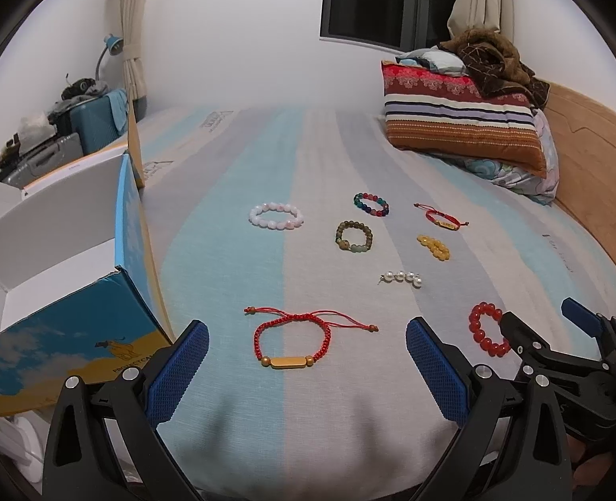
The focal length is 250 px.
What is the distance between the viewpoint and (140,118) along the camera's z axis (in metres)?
1.028

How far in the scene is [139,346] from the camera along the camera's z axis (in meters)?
0.143

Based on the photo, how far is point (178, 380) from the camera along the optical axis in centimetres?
7.4

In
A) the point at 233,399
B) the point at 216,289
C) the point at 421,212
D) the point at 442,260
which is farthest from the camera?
the point at 421,212

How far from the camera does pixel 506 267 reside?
31.0 cm

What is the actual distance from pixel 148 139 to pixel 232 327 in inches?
35.65

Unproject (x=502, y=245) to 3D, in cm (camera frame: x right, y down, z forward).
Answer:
(36.8, -1.1, 35.6)

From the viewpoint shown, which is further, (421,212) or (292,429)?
(421,212)

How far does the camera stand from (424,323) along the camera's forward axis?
0.097 meters

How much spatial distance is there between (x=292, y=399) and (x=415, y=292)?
0.180m

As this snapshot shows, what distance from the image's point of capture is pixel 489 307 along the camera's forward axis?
0.801 ft

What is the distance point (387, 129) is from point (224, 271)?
848 mm

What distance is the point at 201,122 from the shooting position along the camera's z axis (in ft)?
2.876

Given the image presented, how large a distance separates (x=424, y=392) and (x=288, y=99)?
4.213 ft

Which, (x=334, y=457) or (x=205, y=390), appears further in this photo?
(x=205, y=390)

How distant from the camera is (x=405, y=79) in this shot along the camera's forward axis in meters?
0.724

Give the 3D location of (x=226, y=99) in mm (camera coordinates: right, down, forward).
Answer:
(-423, -788, 1046)
